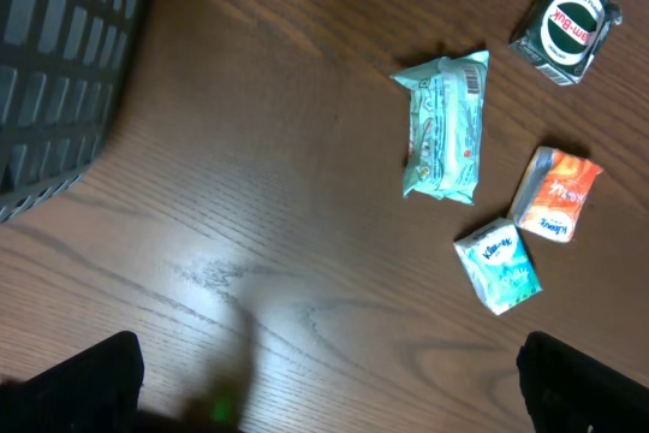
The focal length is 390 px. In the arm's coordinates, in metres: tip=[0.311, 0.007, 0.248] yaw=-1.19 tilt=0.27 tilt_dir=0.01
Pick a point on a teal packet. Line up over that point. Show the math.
Teal packet: at (446, 82)
Going straight down, the gripper lands at: (297, 197)
Error right in the picture ~ 0.114 m
Error up in the picture ~ 0.094 m
Picture right, in the arm's axes = (cos(yaw), sin(yaw)) = (cos(-1.19), sin(-1.19)) = (0.372, -0.928)
Picture up, in the arm's axes = (-sin(yaw), cos(yaw)) = (0.928, 0.372)
Move = error right * picture right + error up * picture up = 0.114 * (0.372, -0.928) + 0.094 * (0.928, 0.372) = (0.130, -0.071) m
Target = tip + move = (0.311, 0.007) + (0.130, -0.071) = (0.441, -0.064) m
Length of the move = sqrt(0.130**2 + (-0.071)**2) = 0.148 m
Lined up to begin with (within 0.02 m)? 0.148 >= 0.02, so no
